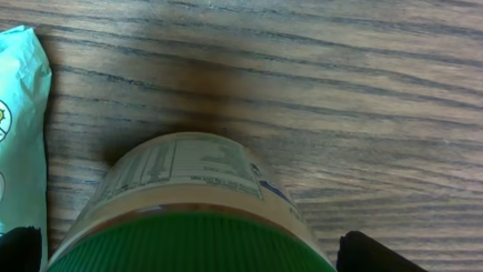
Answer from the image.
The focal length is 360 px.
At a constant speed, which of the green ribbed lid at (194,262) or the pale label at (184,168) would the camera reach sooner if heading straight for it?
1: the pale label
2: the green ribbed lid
2
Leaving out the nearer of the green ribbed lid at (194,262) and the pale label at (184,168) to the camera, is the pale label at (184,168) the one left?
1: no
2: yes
2
